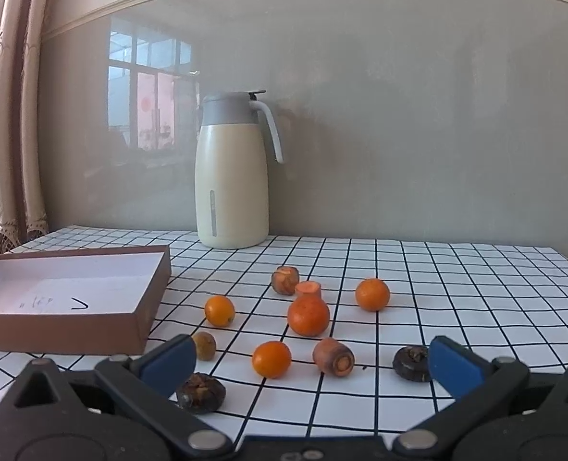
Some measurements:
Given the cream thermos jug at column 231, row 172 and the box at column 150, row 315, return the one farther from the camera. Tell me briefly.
The cream thermos jug, by depth.
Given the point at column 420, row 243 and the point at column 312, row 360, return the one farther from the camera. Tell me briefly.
The point at column 420, row 243 is further away.
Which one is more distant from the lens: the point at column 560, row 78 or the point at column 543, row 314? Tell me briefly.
The point at column 560, row 78 is farther.
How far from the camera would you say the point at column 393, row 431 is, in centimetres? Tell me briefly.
Estimated at 21.6 centimetres.
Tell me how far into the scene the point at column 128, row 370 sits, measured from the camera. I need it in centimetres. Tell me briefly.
Maybe 8.6 centimetres.
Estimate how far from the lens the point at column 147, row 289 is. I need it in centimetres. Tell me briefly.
Roughly 36.3 centimetres.
